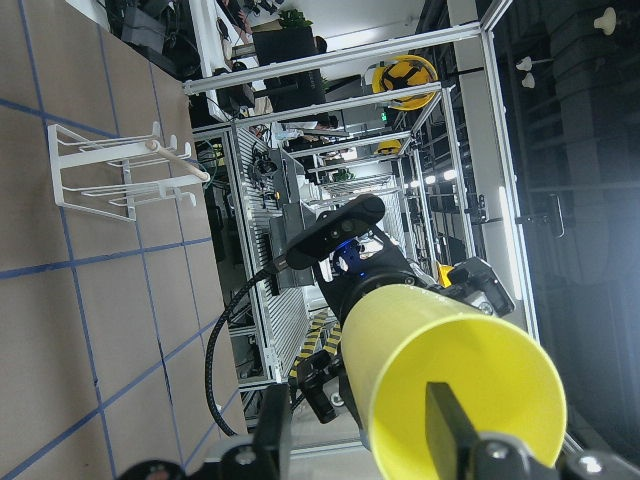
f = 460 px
how far away is point [58, 130] from point [423, 36]
[centimeters] Use a full sentence.
Answer: Point [423, 36] and point [58, 130] are 101.1 centimetres apart.
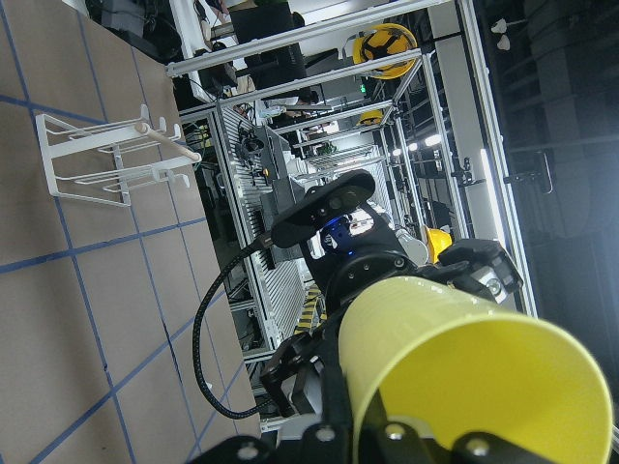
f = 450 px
how far away is point [141, 281] from point [28, 30]
[centimeters] Use a full sentence.
Answer: Point [28, 30] and point [141, 281] are 49.1 centimetres apart.
